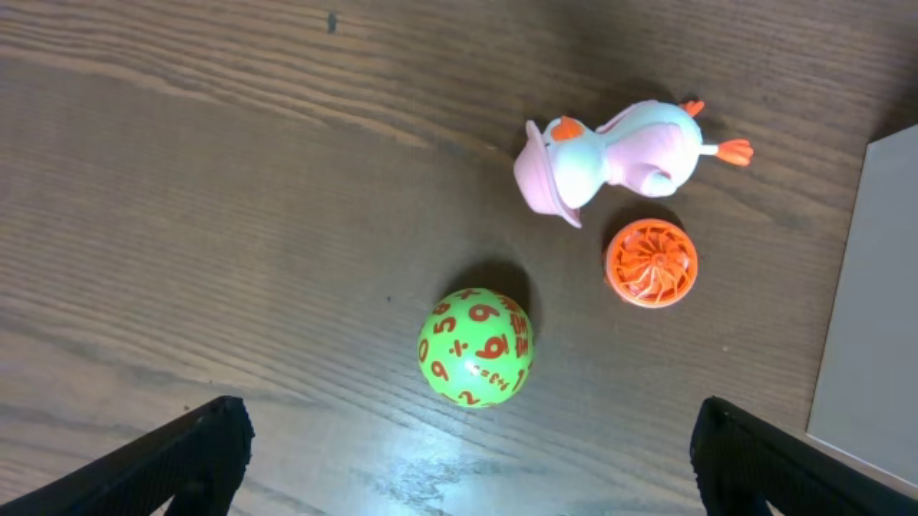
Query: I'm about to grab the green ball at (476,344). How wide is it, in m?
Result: 0.060 meters, roughly.
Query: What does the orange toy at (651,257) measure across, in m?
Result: 0.052 meters
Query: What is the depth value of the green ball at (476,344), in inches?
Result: Estimated at 9.3 inches.
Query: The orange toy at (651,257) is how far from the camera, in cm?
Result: The depth is 27.0 centimeters.
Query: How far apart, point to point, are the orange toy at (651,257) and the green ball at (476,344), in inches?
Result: About 4.6 inches.
